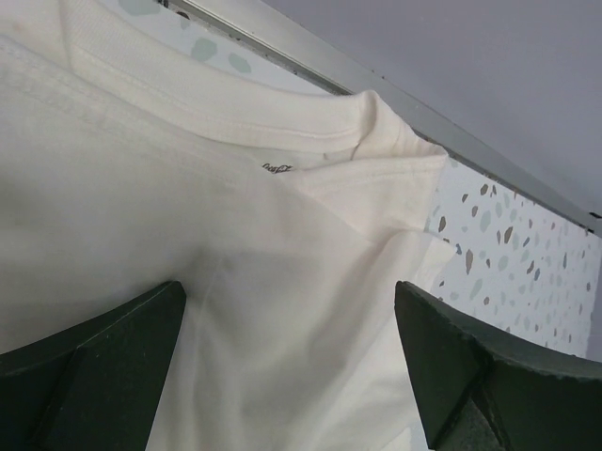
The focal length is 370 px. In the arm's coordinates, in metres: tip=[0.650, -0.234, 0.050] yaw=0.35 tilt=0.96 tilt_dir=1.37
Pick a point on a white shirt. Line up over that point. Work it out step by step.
White shirt: pixel (138, 149)
Going straight down, the gripper lands at: (260, 280)
Gap right in the image ≈ -0.049 m
Gap up in the image ≈ 0.054 m
Image right, in the arm's axes = (cos(yaw), sin(yaw)) = (cos(0.35), sin(0.35)) = (0.939, 0.343)
Image up, in the arm's axes = (-sin(yaw), cos(yaw)) = (-0.343, 0.939)
Move = gap right · image right + gap up · image up = -0.049 · (0.939, 0.343) + 0.054 · (-0.343, 0.939) = (-0.065, 0.034) m
New position = tip + move = (0.650, -0.234) + (-0.065, 0.034) = (0.585, -0.200) m
Length of the move = √((-0.065)² + 0.034²) = 0.073 m
Lined up already (within 0.02 m)? 0.073 ≥ 0.02, so no
